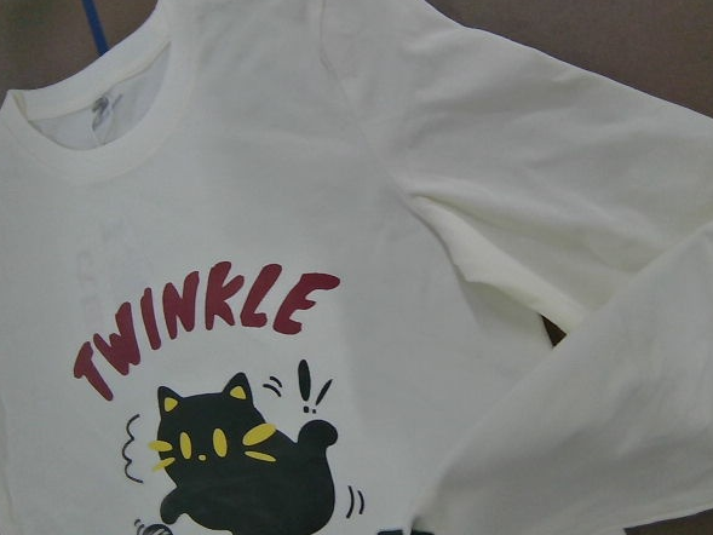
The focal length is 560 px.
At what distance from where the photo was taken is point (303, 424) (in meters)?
0.383

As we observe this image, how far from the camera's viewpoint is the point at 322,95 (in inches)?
14.68

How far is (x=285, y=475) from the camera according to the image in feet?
1.276

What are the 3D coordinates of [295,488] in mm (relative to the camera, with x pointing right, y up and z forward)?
(-42, -152, 387)

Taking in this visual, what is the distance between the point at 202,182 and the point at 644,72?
29.3cm

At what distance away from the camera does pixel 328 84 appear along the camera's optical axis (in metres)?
0.371

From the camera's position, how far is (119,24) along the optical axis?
0.433 metres

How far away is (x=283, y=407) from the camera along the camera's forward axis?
0.388 metres

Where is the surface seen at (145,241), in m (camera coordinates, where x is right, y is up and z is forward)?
(-0.160, 0.020, 0.426)

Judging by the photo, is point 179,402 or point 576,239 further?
point 179,402

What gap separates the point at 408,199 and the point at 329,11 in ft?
0.463

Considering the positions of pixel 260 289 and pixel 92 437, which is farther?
pixel 92 437

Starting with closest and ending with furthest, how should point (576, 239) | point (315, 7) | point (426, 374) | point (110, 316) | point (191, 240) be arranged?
point (576, 239)
point (426, 374)
point (315, 7)
point (191, 240)
point (110, 316)

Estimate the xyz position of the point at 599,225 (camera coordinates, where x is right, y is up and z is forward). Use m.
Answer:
(0.138, 0.024, 0.316)

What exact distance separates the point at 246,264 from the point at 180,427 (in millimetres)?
135

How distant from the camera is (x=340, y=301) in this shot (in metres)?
0.364

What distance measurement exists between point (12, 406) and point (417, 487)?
0.355 meters

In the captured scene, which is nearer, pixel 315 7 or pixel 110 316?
pixel 315 7

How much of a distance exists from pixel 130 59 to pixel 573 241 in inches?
13.71

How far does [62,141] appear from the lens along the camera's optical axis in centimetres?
45.5

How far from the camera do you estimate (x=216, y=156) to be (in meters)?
0.404

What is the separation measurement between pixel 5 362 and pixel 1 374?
0.039ft

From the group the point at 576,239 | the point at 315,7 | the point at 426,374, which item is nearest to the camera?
the point at 576,239
